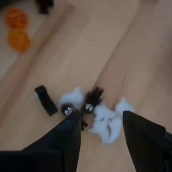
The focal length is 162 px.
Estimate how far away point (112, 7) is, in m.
0.22
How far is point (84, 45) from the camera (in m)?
0.20
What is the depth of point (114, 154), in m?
0.20
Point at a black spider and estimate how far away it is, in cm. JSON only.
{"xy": [93, 96], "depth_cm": 19.2}
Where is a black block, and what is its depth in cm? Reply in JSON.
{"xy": [46, 100], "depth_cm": 17.7}
